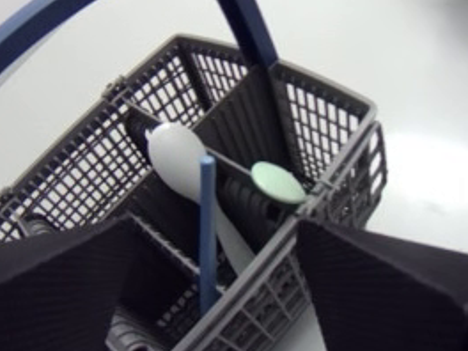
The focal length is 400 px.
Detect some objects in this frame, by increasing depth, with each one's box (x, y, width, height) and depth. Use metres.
- light green spoon: [250, 161, 57, 43], 0.154 m
- white plastic spoon: [147, 122, 108, 151], 0.193 m

